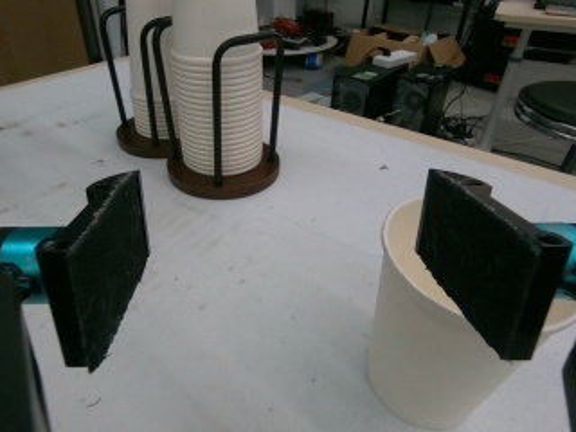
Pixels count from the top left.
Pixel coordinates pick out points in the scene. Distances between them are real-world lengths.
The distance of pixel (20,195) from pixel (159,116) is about 14.7 centimeters.
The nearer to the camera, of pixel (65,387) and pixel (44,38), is pixel (65,387).
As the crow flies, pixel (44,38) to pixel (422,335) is 218.6 centimeters.
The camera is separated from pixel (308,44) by 292.8 centimeters.
